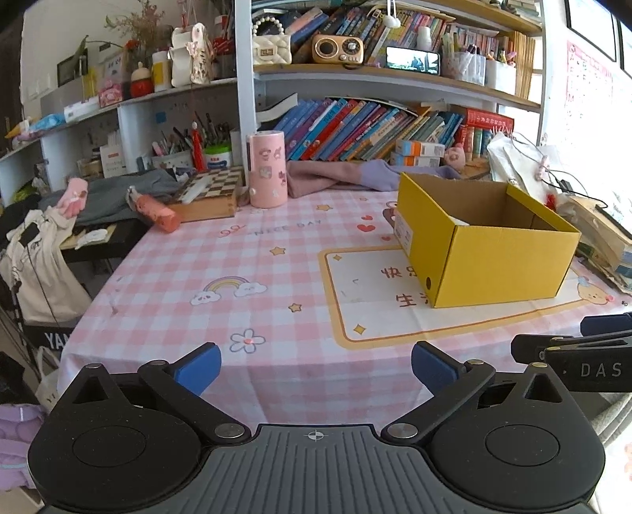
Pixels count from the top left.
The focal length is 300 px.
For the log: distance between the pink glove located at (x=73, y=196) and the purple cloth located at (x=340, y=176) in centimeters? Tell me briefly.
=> Looks like 72.2cm.
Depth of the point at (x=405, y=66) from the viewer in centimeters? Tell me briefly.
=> I'd say 62.3cm.
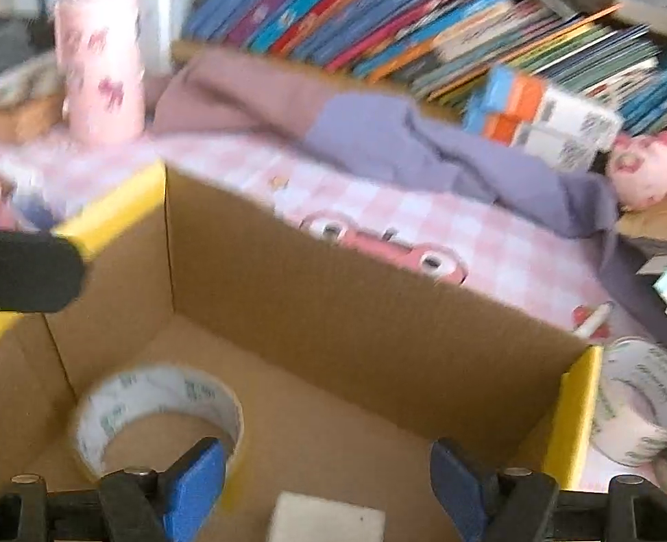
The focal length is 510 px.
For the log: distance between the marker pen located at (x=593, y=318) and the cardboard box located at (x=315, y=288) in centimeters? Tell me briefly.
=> Looks like 25.3cm.
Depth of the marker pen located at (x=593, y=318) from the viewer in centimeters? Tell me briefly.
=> I'd say 37.6cm.
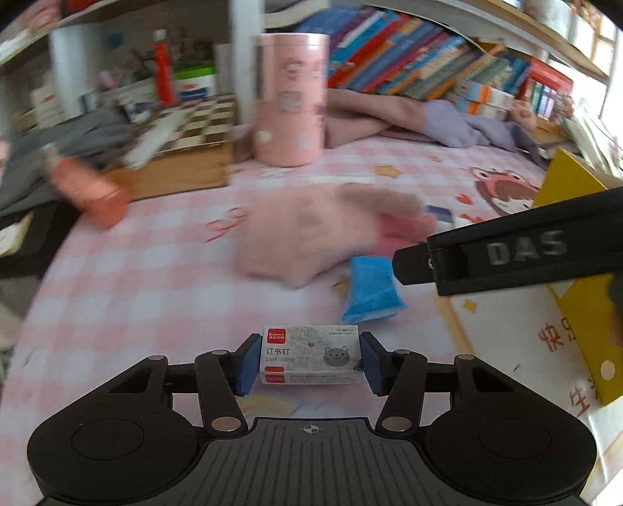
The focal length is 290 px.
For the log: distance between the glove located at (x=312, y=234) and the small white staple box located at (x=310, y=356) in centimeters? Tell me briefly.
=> Looks like 9.1cm.
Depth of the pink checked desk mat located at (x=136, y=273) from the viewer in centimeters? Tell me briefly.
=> I'd say 20.7cm.
